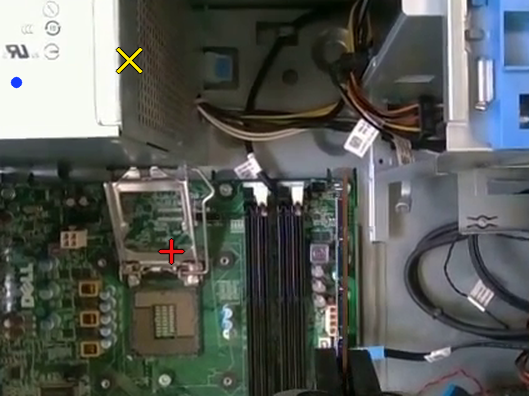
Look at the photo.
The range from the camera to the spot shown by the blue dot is 16.6 centimeters.
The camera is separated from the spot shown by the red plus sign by 30.3 centimeters.
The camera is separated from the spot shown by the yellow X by 17.4 centimeters.
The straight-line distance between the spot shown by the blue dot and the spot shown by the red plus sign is 15.5 centimeters.
